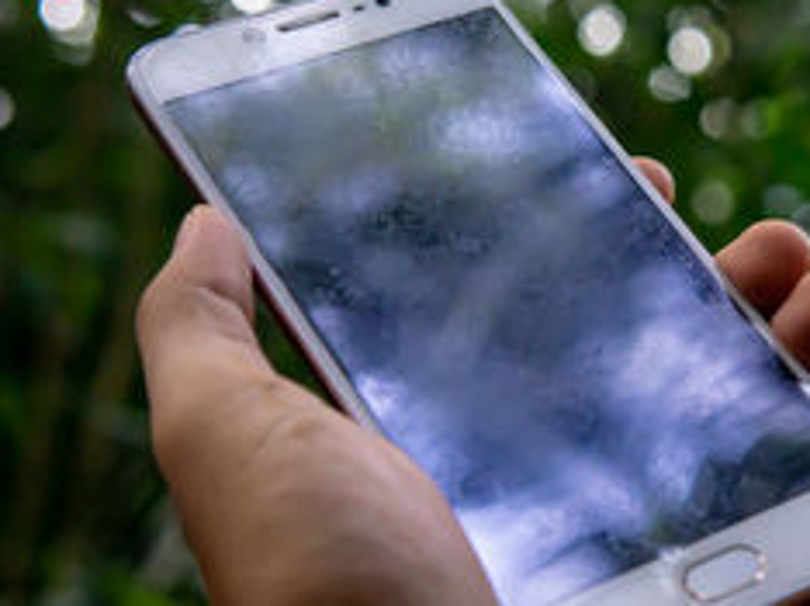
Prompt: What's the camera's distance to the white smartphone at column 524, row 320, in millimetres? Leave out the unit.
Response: 385

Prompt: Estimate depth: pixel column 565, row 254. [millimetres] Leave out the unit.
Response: 396

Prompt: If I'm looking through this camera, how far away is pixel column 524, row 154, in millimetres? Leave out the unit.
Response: 408

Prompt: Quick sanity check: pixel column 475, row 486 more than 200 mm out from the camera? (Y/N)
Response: Y

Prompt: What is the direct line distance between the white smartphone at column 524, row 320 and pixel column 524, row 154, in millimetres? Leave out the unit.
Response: 39

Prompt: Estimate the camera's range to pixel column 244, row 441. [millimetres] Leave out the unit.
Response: 341

